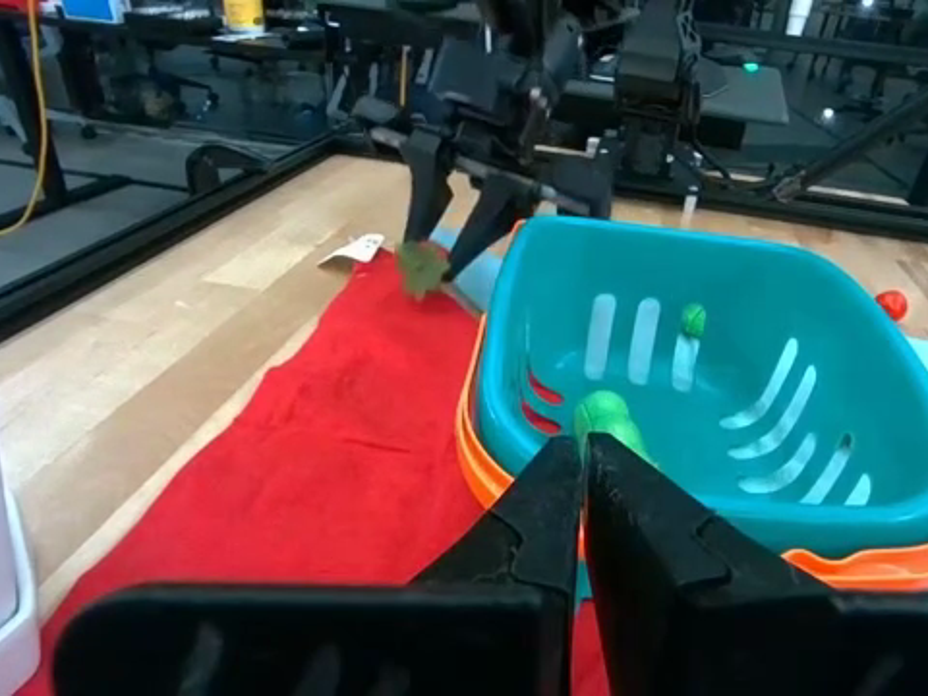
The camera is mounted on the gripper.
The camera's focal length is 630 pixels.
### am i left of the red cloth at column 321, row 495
no

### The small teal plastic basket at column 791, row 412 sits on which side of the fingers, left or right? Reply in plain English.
The small teal plastic basket at column 791, row 412 is positioned to the gripper's right.

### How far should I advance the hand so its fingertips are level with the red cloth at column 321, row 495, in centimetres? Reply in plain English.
Moving straight along its axis, the tool tip reaches the level of the red cloth at column 321, row 495 after 13.8 centimeters.

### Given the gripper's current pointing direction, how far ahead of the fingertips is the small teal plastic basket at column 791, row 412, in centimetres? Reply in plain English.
The approach depth from the fingertips to the small teal plastic basket at column 791, row 412 is about 19.2 centimeters.

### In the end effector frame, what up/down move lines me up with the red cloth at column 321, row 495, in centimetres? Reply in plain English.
The vertical component of the red cloth at column 321, row 495's offset from the gripper axis, in the wrist image, is 9.5 centimeters down.

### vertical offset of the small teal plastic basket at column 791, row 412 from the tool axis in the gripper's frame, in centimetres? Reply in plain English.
For the arm to point straight at the small teal plastic basket at column 791, row 412, its up/down shift in the gripper's own frame is 8.0 centimeters down.

